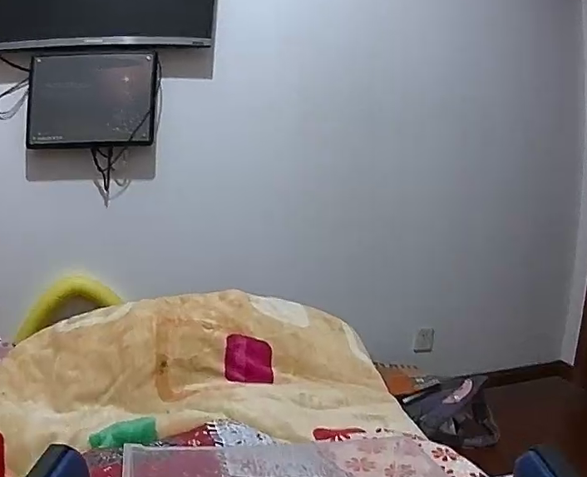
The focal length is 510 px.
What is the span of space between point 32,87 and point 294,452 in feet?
4.47

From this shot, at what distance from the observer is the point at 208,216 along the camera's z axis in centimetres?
163.4

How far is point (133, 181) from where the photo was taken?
154.2cm

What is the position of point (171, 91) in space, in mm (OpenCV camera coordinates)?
(-381, -468, 1541)

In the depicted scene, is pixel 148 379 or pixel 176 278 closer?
pixel 148 379

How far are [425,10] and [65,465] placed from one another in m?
1.99

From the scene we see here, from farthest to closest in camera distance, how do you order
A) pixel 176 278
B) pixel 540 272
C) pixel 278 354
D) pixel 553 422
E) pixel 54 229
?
pixel 540 272 → pixel 553 422 → pixel 176 278 → pixel 54 229 → pixel 278 354

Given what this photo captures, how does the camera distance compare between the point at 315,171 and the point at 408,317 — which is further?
the point at 408,317

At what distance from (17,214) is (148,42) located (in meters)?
0.66

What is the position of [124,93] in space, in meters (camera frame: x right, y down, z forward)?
(-0.499, -0.440, 1.427)

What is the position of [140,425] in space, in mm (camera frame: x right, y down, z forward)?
(-204, 241, 618)

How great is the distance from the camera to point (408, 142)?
5.971 ft

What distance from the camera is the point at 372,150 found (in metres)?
1.78

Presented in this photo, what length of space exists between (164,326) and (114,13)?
1.05 meters

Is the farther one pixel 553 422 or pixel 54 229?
pixel 553 422

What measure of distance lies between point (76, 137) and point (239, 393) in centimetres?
101.3

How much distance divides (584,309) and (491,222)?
2.339 ft

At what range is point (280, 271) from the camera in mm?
1737

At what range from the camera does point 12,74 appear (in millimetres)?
1371

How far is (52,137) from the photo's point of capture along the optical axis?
1375 mm

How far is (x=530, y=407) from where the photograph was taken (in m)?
1.92

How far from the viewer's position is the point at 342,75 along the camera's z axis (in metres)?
1.71

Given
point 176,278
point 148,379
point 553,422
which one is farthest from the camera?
point 553,422
